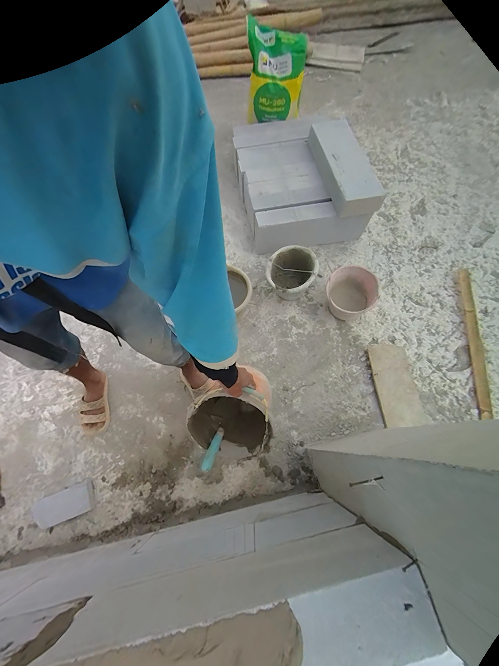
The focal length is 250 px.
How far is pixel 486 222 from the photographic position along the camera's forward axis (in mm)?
1749

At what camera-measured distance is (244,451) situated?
2.629ft

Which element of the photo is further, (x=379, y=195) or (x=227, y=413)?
(x=379, y=195)

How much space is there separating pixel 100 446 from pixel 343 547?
95.3 cm

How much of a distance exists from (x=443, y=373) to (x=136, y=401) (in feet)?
4.535

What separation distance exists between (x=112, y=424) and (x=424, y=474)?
3.631 feet

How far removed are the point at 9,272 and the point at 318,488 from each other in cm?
101.9

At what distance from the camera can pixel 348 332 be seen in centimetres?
121.9

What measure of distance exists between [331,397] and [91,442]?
1019mm

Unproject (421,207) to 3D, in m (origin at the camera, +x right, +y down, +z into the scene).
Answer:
(1.068, -0.777, 1.560)

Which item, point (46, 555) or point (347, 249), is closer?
point (46, 555)

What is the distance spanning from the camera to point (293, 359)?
3.819ft

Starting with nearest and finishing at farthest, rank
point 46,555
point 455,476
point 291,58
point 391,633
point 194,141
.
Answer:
point 194,141, point 455,476, point 391,633, point 46,555, point 291,58

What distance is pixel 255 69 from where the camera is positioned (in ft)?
4.375

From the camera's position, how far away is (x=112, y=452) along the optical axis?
101.2 centimetres

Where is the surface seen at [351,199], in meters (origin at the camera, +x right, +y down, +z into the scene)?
(0.501, -0.657, 1.235)

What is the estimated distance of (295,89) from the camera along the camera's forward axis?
1.401 m

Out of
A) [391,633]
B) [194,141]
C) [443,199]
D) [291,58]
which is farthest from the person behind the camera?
[443,199]

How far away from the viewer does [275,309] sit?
1.267 metres

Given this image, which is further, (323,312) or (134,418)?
(323,312)

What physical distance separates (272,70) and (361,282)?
122.4 centimetres

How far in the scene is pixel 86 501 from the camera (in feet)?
3.043

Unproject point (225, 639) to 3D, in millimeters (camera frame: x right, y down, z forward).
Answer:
(-34, 427, 351)
